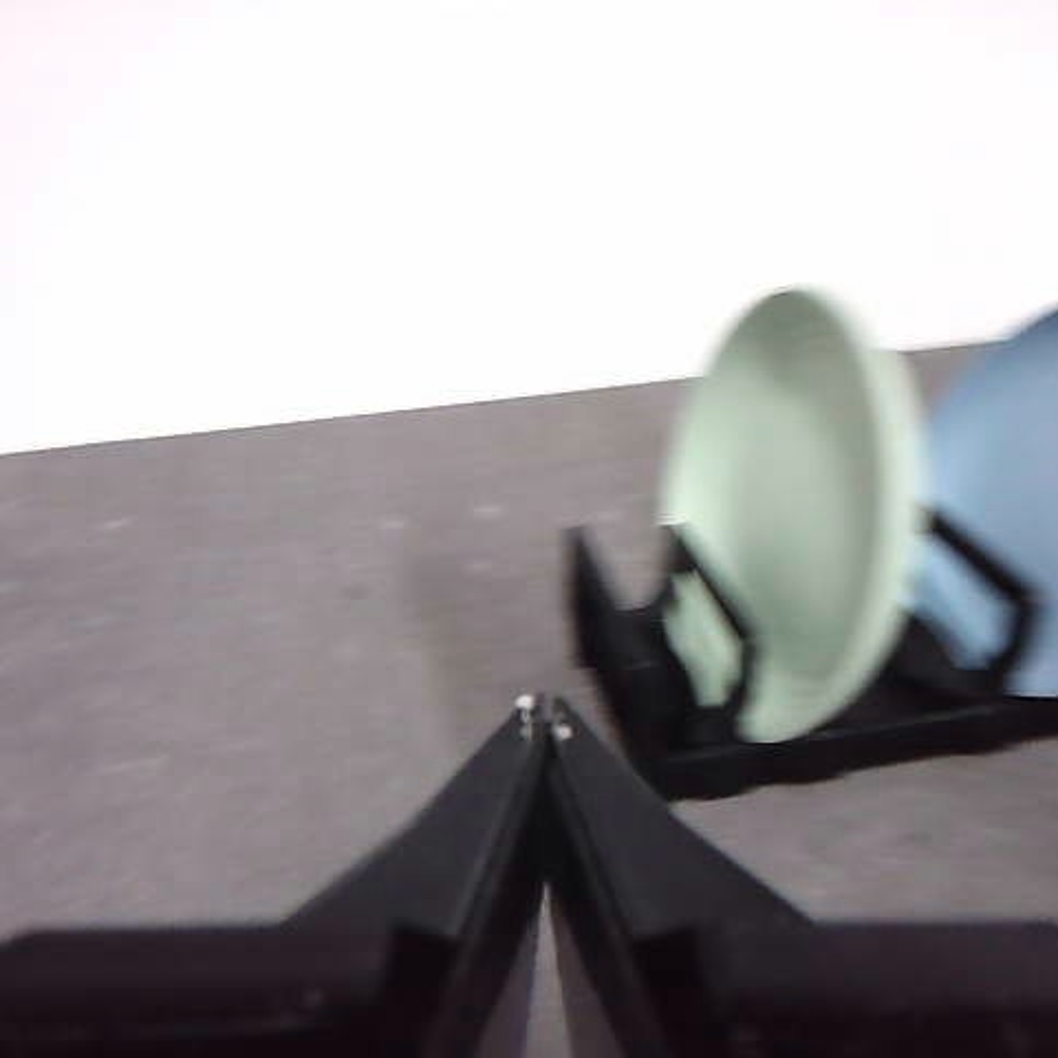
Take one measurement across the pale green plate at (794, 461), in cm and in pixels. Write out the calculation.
True size ≈ 18.8 cm
Opposite edges: (792, 292), (792, 737)
Size in the image = 737 − 292 = 445 px
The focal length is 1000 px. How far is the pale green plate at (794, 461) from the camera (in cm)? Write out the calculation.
Depth = focal length × true size / size in the image = 1000 × 18.8 / 445 = 42.2 cm
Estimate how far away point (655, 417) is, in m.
0.768
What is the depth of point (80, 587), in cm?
58.9
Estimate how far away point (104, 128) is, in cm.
67.9
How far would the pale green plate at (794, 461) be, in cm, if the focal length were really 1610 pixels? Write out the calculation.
Depth = focal length × true size / size in the image = 1610 × 18.8 / 445 = 68.0 cm
